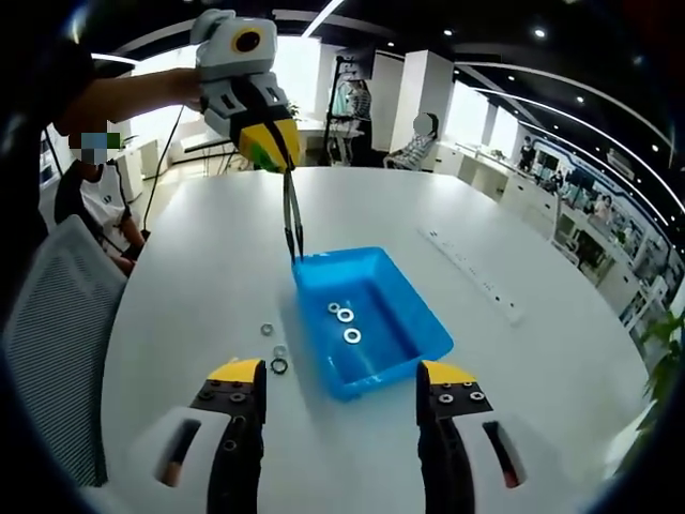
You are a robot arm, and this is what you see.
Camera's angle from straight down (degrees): 53 degrees
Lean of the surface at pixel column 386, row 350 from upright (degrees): 90 degrees
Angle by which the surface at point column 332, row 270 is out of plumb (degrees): 8 degrees
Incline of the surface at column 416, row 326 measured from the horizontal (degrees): 81 degrees
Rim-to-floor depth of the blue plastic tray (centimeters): 5.0 centimetres
